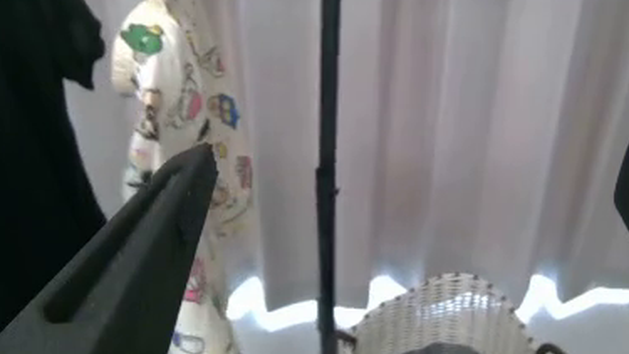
**So how far away from us is pixel <366, 24> in this picture in mm? Answer in JSON.**
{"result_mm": 1055}

**Along the viewing direction, how far away is pixel <524, 9> in mm? Answer in JSON.**
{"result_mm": 1016}

**Measure the straight-line distance from pixel <366, 24> to pixel <524, 9>. I need it in mm. Answer in JSON.**
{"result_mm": 311}

**I want to know how far pixel <42, 136> is from the camera. I need it in mm. Answer in JSON.**
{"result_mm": 769}

**When you look at this picture and think about how far things are from the camera, which would you say is nearer, pixel <510, 145> or pixel <150, 66>? Answer in JSON.**
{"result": "pixel <150, 66>"}

**So how far away from us is pixel <478, 37> in this picture in mm? Answer in JSON.**
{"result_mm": 1057}

